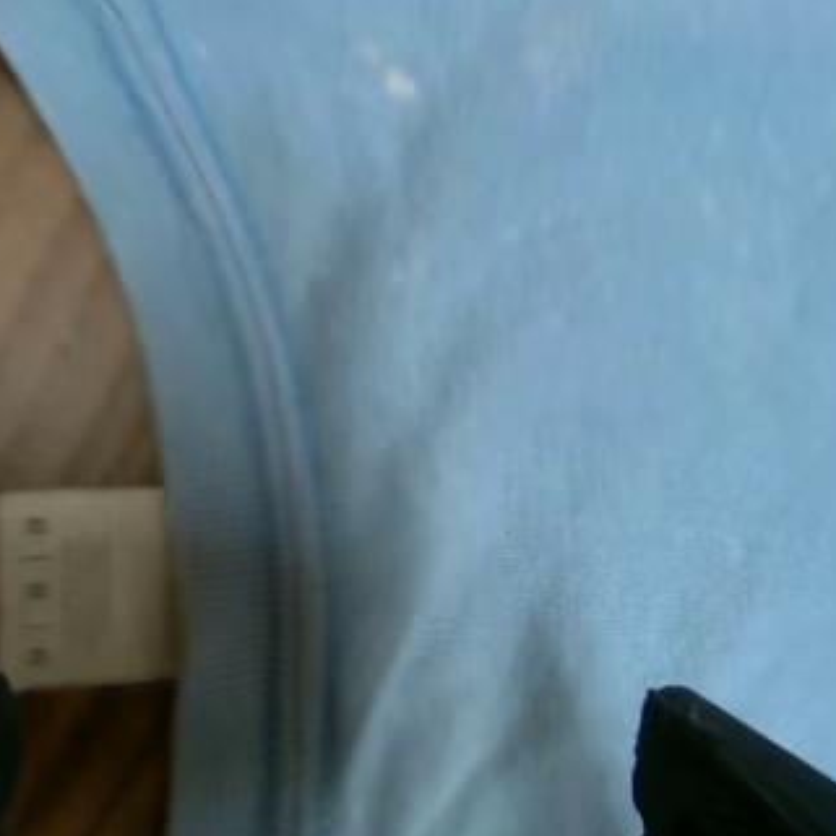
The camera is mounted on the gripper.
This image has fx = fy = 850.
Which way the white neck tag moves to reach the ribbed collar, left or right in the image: right.
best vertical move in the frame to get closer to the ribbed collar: up
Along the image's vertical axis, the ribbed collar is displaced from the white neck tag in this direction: up.
